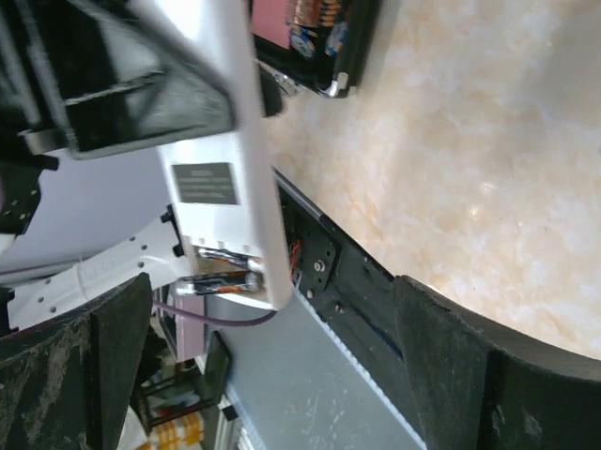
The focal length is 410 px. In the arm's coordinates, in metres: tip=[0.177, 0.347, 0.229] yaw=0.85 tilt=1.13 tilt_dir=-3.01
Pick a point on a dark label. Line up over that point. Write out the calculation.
Dark label: pixel (206, 183)
Where the gripper would land: (556, 220)
Offset right in the picture ~ -0.035 m
Offset up in the picture ~ 0.033 m
Picture right, in the arm's axes = (cos(yaw), sin(yaw)) = (cos(0.85), sin(0.85)) = (0.660, 0.751)
Picture up, in the arm's axes = (-sin(yaw), cos(yaw)) = (-0.751, 0.660)
Move = offset right * picture right + offset up * picture up = -0.035 * (0.660, 0.751) + 0.033 * (-0.751, 0.660) = (-0.048, -0.005) m
Goal = tip + move = (0.177, 0.347) + (-0.048, -0.005) = (0.129, 0.342) m
Length of the move = sqrt((-0.048)**2 + (-0.005)**2) = 0.048 m
Lined up before moving (within 0.02 m)? 0.048 >= 0.02, so no
